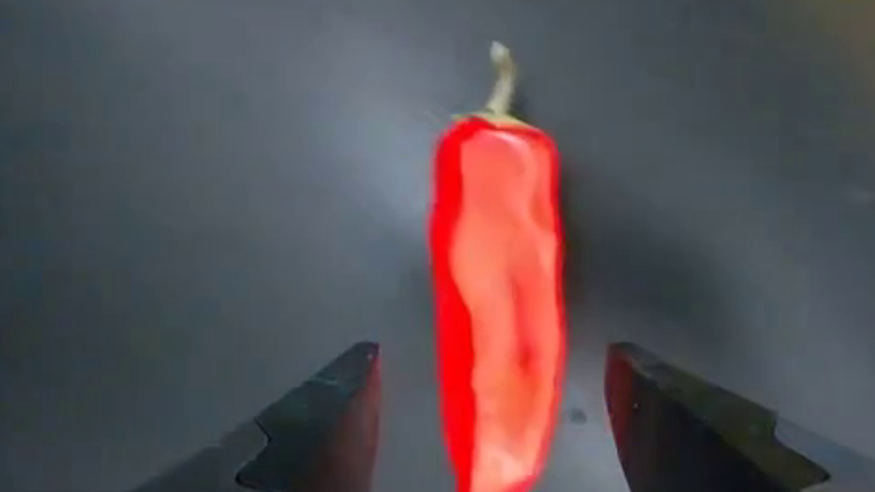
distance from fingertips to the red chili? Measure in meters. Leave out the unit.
0.060

